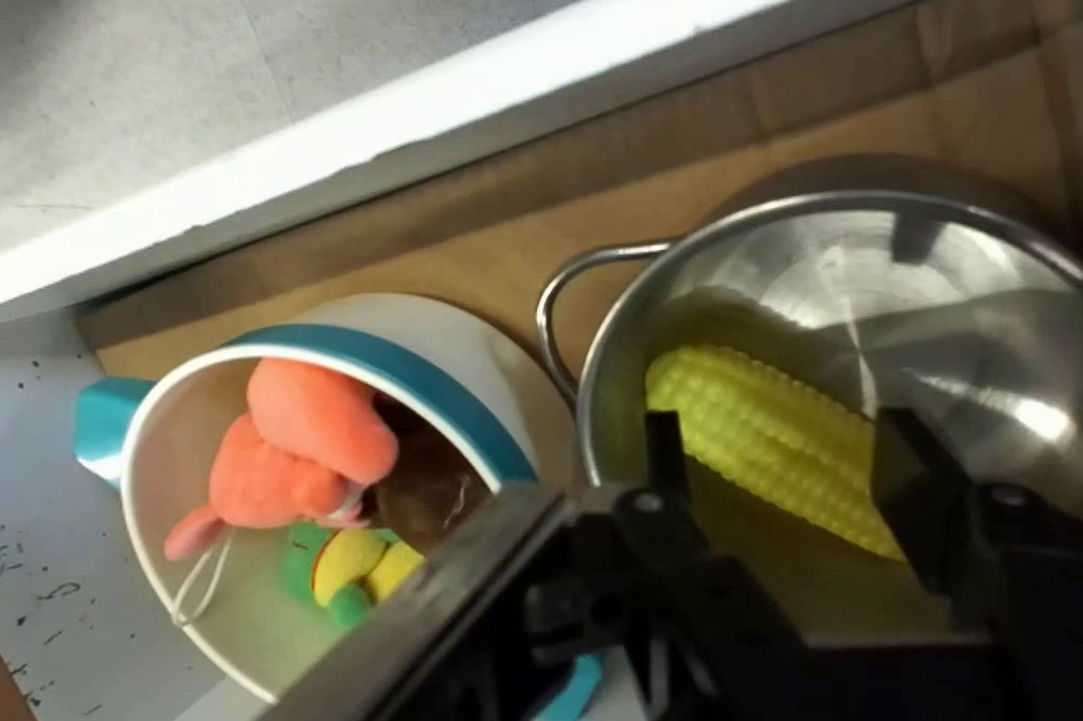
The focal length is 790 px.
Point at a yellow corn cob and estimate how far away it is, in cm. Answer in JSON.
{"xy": [767, 435], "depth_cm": 19.5}
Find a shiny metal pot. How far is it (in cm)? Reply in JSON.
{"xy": [1005, 342], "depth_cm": 18.3}
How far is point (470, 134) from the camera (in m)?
0.162
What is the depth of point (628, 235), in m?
0.218
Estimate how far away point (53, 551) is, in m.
0.262
